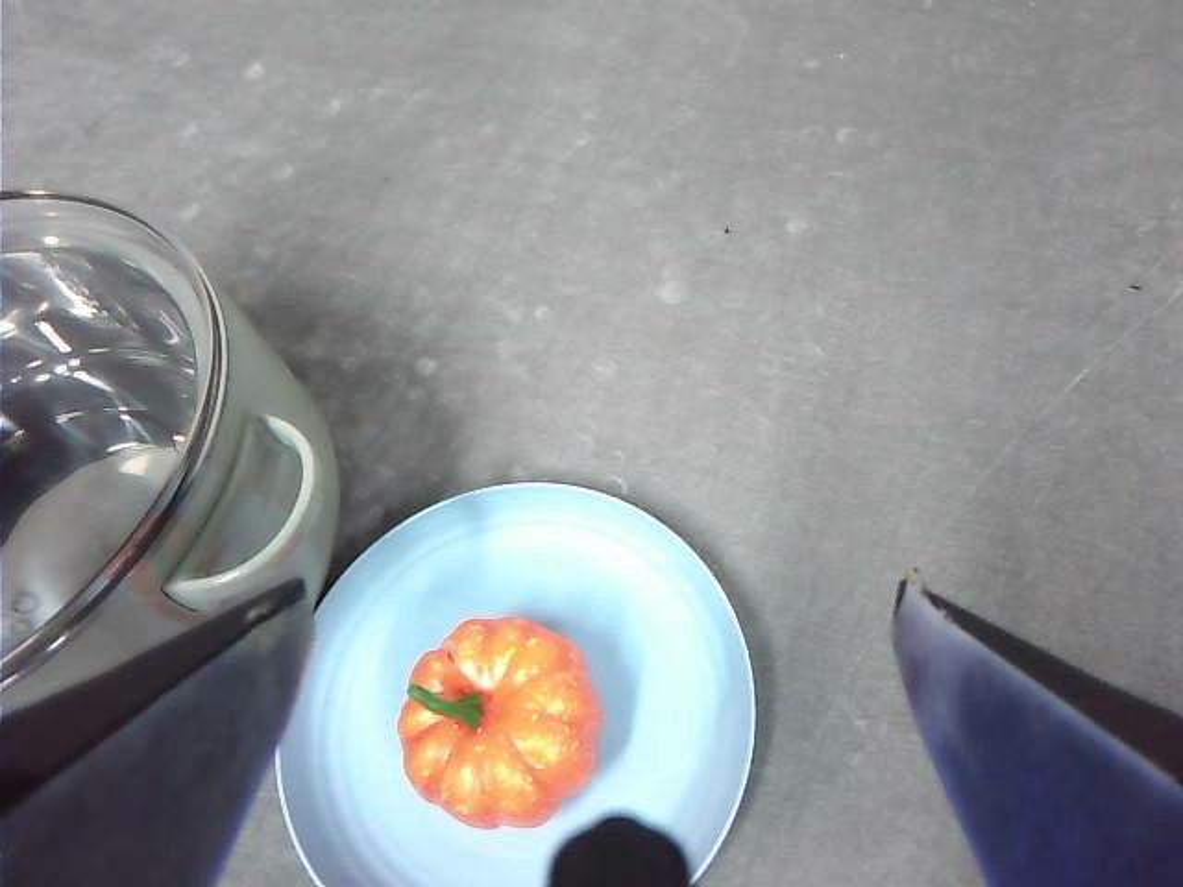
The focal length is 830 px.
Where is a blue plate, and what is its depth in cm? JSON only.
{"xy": [568, 558], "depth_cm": 39.8}
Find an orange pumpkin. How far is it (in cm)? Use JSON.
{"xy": [500, 721], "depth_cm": 31.2}
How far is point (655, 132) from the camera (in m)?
0.541
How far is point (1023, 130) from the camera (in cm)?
51.5
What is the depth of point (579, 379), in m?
0.453
